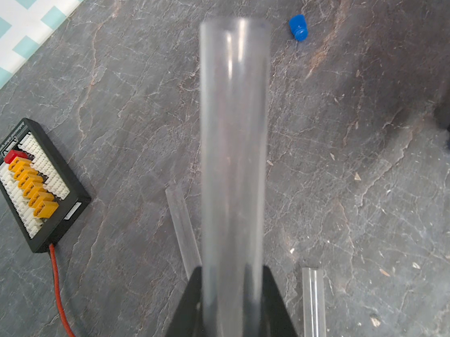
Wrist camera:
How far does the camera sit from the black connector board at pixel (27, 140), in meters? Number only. 0.316
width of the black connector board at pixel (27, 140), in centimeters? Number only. 7.4
